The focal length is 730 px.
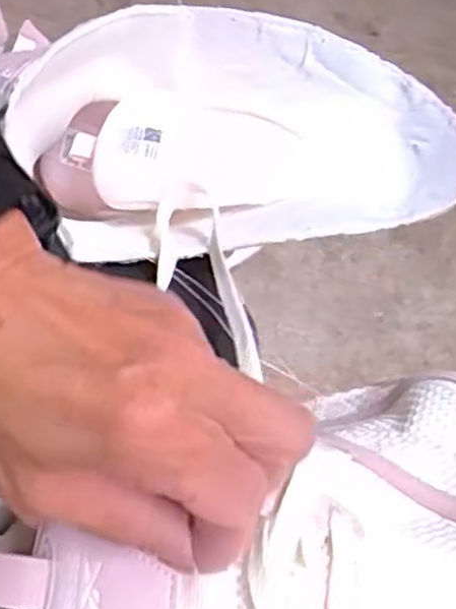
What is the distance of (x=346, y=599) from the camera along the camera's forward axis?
254 mm

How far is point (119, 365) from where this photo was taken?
20.1 centimetres

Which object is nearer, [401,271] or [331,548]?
[331,548]

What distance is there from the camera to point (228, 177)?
0.37 m

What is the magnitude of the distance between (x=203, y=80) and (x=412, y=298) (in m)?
0.44

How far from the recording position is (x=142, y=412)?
194 millimetres

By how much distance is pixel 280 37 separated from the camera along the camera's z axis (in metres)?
0.38

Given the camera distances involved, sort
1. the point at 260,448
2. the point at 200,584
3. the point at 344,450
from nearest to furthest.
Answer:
the point at 260,448 → the point at 200,584 → the point at 344,450

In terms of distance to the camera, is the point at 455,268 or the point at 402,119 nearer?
the point at 402,119

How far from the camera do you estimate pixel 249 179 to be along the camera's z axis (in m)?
0.37

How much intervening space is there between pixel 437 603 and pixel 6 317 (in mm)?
163

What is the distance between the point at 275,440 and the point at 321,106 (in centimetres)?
22.2

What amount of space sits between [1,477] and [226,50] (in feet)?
0.87

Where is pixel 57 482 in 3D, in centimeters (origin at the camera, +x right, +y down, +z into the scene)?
(-4.8, 4.9, 21.2)

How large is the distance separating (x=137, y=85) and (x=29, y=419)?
0.797ft

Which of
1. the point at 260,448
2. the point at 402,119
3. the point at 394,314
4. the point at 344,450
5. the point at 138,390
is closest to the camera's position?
the point at 138,390

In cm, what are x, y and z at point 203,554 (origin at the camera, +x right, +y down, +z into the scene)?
(-0.8, 7.6, 24.2)

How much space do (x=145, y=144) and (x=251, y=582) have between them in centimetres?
22.2

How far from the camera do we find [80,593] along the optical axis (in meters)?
0.24

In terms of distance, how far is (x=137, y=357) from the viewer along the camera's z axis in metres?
0.20

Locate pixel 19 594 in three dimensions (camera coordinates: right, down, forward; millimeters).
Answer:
(-68, 92, 250)

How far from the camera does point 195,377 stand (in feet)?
0.67

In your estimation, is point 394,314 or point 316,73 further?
point 394,314
